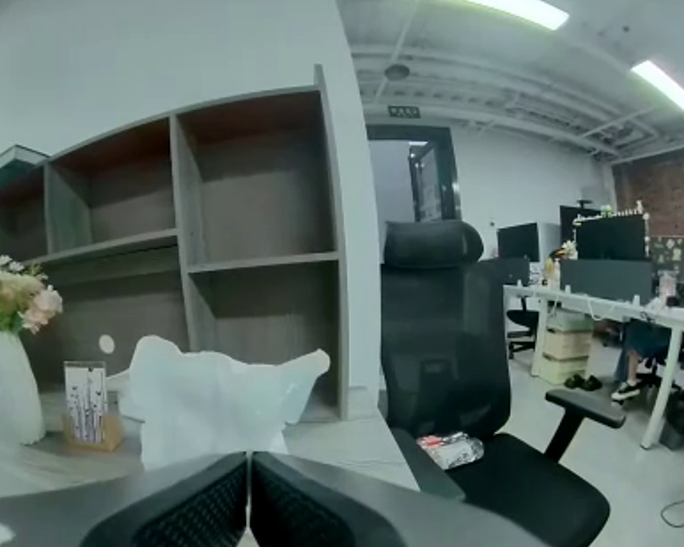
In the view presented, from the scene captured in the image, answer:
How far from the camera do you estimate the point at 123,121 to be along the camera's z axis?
1.478 feet

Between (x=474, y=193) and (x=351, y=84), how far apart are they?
300.4 centimetres

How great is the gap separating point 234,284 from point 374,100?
279.2cm

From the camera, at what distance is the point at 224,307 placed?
504 millimetres

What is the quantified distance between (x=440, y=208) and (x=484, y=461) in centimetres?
301.8

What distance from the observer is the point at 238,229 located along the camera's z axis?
507 millimetres

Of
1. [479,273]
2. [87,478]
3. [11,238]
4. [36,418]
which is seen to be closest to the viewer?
[87,478]

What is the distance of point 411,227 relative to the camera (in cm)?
89.9

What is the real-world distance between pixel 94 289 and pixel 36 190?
0.308 metres

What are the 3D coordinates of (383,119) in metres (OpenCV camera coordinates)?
(0.492, -1.595, 2.791)

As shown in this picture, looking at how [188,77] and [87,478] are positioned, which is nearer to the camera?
[87,478]

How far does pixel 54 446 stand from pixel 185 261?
1.288 feet

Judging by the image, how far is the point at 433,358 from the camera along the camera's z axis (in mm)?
800

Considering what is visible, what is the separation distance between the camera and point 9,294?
0.669 ft

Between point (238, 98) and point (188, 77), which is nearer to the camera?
point (238, 98)

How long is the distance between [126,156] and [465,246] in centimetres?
94.5

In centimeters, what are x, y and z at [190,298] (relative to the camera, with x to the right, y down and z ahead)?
(-23.9, 3.4, 38.1)

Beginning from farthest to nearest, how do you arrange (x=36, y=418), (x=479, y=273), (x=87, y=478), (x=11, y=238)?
(x=479, y=273)
(x=11, y=238)
(x=36, y=418)
(x=87, y=478)

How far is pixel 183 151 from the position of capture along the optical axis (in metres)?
0.396

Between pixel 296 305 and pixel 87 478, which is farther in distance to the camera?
pixel 296 305

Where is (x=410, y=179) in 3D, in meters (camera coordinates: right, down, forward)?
(0.856, -1.145, 3.417)

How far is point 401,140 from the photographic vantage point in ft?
10.721

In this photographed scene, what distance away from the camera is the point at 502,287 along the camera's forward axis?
0.910m
